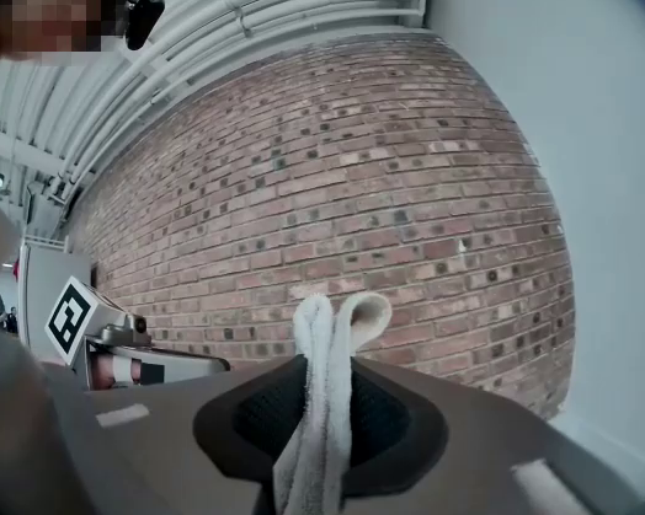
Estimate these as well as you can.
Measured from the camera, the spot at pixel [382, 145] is 58.3 centimetres away.
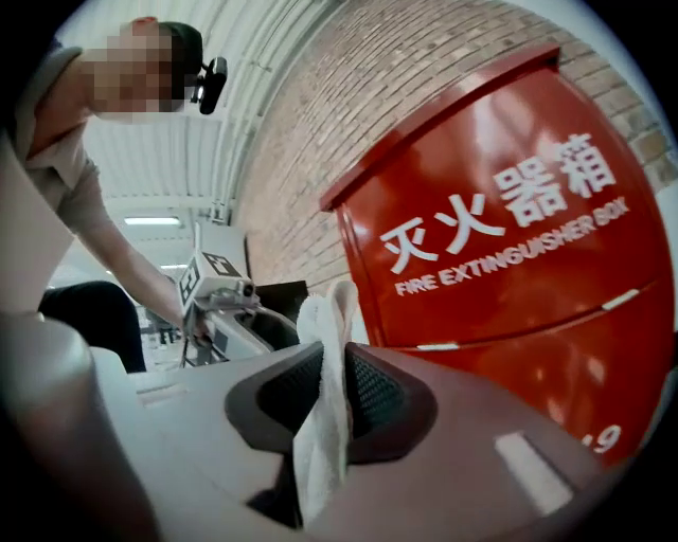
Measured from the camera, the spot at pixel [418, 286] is 14.1 centimetres away.
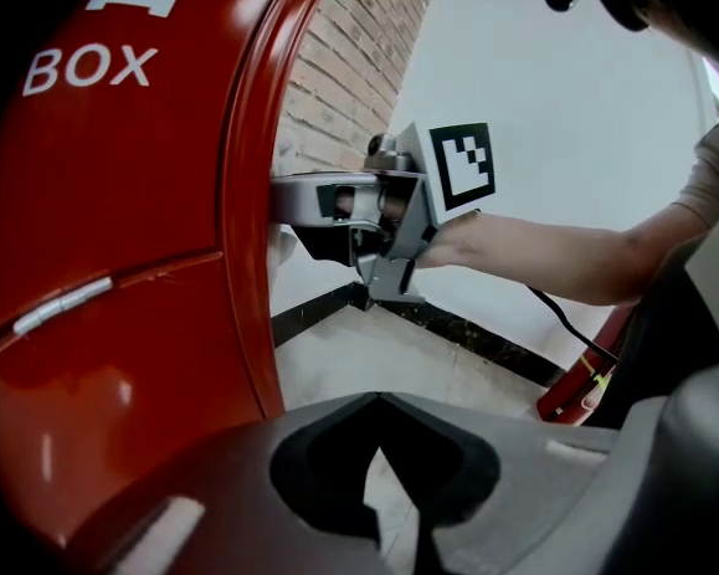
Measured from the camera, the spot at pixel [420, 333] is 57.1 centimetres away.
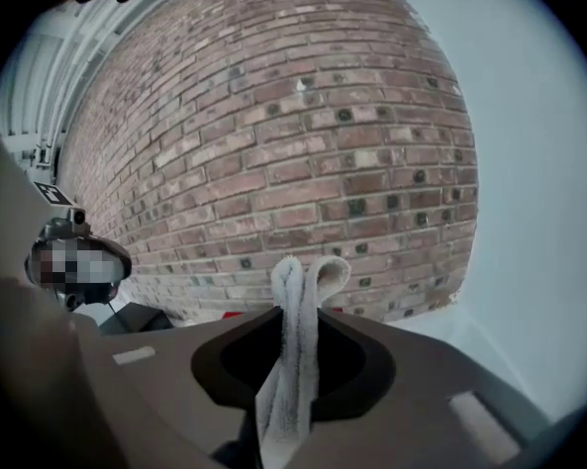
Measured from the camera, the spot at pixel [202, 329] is 5.8 centimetres away.
